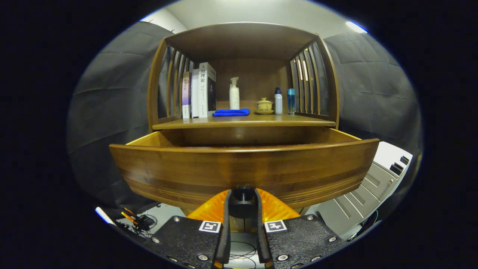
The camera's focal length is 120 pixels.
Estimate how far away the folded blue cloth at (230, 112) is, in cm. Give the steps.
Real size ≈ 14.1 cm
Edges: (214, 113), (249, 112)
Apparent size = √((249 − 214)² + (113 − 112)²) = 35 px
Depth = focal length × real size / apparent size = 120 × 14.1 / 35 = 48.3 cm
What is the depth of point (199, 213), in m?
0.09
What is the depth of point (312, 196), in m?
0.16
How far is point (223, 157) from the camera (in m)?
0.14
